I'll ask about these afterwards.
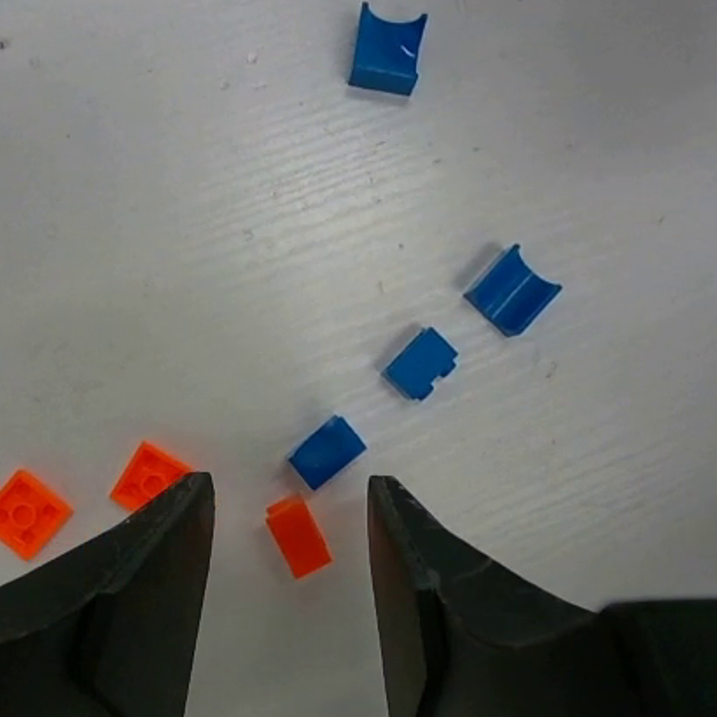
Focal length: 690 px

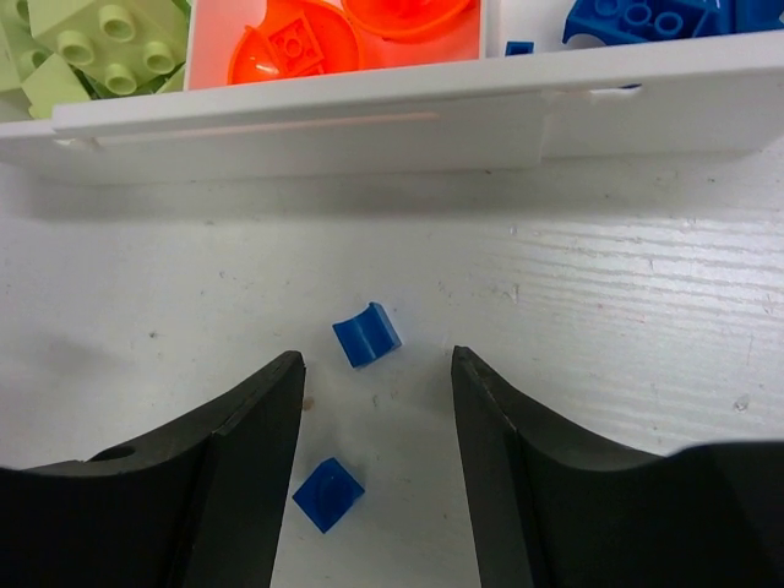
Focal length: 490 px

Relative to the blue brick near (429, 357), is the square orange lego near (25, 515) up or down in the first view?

down

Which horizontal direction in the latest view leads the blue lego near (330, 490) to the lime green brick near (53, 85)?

left

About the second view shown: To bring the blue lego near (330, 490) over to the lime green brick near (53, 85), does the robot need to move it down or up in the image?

up

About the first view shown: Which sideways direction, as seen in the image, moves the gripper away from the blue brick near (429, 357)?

left

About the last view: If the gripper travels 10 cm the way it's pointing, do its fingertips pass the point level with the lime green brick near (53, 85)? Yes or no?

yes

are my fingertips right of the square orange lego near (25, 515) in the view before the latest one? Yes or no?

yes

